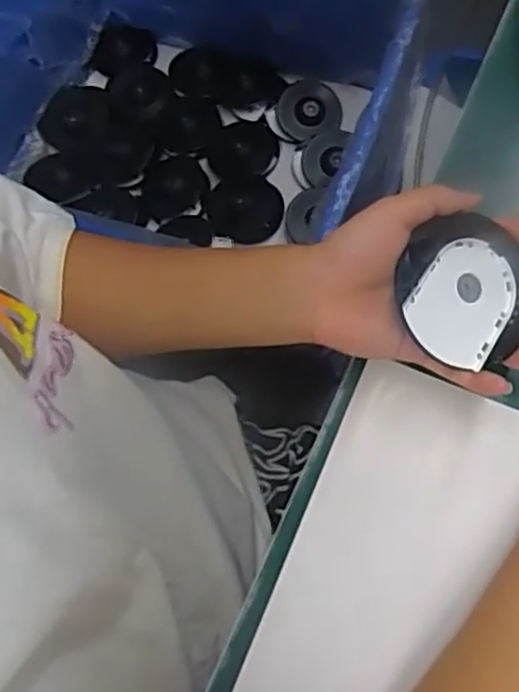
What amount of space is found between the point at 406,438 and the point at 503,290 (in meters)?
0.13

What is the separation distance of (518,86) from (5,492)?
442 mm

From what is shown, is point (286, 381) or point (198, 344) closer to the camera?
point (198, 344)

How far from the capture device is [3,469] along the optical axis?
296mm

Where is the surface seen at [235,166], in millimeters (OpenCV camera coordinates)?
(-32, -261, 937)

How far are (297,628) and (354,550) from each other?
5.5 centimetres

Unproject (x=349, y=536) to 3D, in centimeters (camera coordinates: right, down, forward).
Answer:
(6.4, 12.0, 46.5)

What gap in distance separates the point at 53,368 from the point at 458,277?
227 millimetres

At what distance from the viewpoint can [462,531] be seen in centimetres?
44.4

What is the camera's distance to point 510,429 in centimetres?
43.7

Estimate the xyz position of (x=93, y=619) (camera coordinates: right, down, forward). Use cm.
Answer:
(-7.1, 12.0, 35.7)

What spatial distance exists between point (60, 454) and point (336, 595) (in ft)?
0.70

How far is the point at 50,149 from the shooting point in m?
1.00

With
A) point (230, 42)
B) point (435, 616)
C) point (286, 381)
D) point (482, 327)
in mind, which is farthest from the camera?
point (230, 42)

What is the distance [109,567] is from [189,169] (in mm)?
696

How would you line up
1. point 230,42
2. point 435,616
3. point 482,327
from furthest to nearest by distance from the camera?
point 230,42 → point 435,616 → point 482,327

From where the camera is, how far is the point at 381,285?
0.39m

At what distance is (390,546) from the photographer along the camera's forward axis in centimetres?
45.7

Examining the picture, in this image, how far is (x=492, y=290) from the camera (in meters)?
0.39

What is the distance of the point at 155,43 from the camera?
102.3 centimetres

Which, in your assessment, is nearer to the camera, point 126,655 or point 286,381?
point 126,655

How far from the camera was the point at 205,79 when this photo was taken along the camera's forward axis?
3.210 ft

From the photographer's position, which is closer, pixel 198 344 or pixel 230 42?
pixel 198 344
